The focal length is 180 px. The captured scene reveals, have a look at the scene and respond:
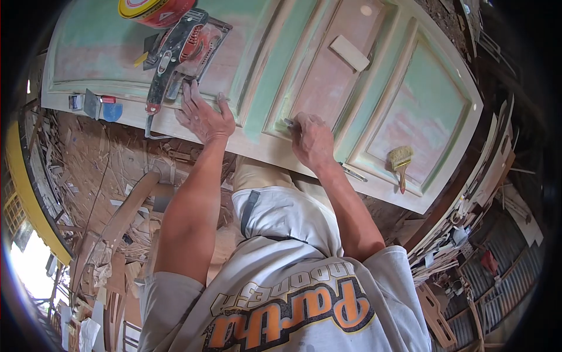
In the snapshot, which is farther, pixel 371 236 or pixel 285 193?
pixel 285 193

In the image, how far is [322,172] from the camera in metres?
0.382

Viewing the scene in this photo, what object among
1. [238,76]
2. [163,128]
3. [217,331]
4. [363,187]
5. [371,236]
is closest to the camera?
[217,331]

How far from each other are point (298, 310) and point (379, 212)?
192.8 centimetres

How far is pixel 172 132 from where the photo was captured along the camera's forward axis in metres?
0.449

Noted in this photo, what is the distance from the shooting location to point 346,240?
0.375m

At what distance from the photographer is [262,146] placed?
0.505 meters

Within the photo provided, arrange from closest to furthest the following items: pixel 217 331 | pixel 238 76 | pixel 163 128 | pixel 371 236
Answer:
1. pixel 217 331
2. pixel 371 236
3. pixel 238 76
4. pixel 163 128

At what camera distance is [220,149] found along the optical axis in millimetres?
415

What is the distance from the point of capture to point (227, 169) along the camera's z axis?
1.432m

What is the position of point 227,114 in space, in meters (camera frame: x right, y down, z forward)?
(-0.124, -0.166, 0.403)

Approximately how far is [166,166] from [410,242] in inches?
82.10

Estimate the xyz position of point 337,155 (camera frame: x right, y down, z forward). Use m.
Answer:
(0.187, -0.088, 0.544)

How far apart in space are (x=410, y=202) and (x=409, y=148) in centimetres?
30.7

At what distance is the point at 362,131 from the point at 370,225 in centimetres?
29.4

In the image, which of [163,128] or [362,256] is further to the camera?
[163,128]

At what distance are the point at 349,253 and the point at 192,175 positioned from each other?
376 mm

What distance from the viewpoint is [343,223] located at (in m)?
0.378

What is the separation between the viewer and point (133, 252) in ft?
6.960

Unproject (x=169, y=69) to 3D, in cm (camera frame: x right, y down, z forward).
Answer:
(-20.6, -21.5, 24.2)

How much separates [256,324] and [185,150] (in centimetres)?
144.4

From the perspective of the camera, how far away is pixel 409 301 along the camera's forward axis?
7.42 inches

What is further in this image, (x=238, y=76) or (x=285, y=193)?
(x=285, y=193)
